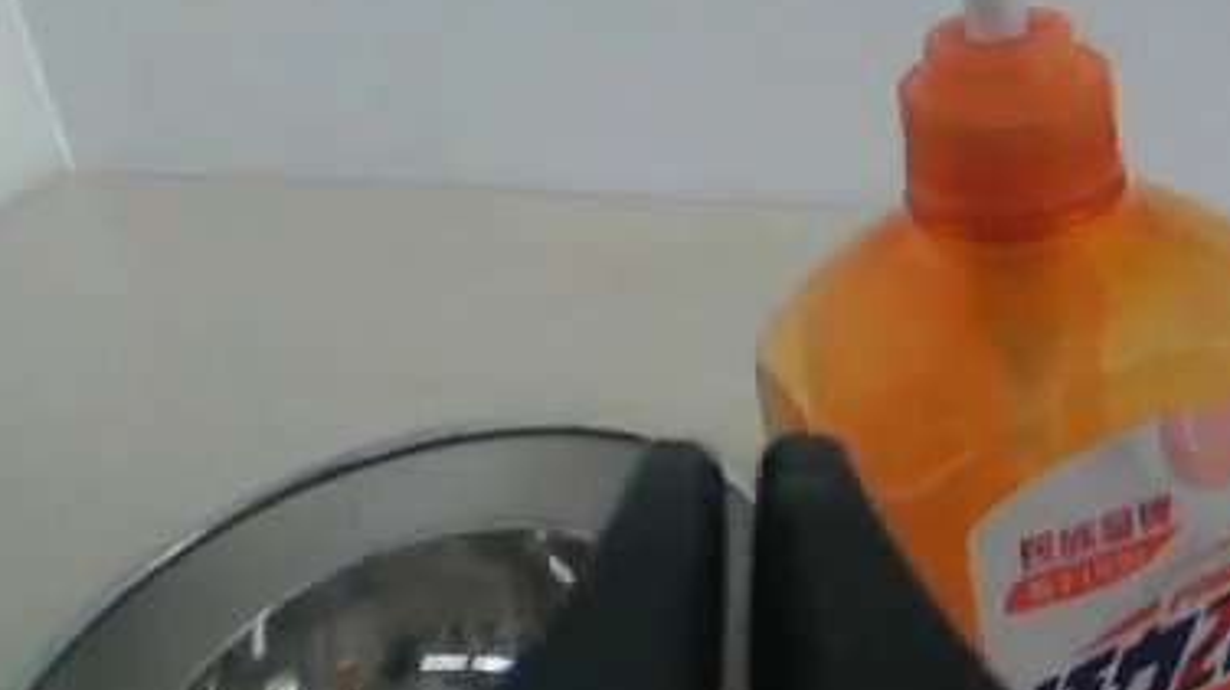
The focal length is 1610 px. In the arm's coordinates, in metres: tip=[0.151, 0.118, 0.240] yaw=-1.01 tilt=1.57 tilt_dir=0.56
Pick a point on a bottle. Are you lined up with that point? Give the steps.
Bottle: pixel (1077, 384)
Spot straight below the gripper: below the image
Error right in the image ≈ 0.041 m
Error up in the image ≈ 0.118 m
Image right, in the arm's axes = (cos(yaw), sin(yaw)) = (cos(-1.01), sin(-1.01)) = (0.532, -0.847)
Image up, in the arm's axes = (-sin(yaw), cos(yaw)) = (0.847, 0.532)
Move = error right · image right + error up · image up = 0.041 · (0.532, -0.847) + 0.118 · (0.847, 0.532) = (0.122, 0.028) m
Goal = tip + move = (0.151, 0.118) + (0.122, 0.028) = (0.273, 0.146) m
Length of the move = √(0.122² + 0.028²) = 0.125 m
Lined up (within 0.02 m)? 0.125 ≥ 0.02, so no
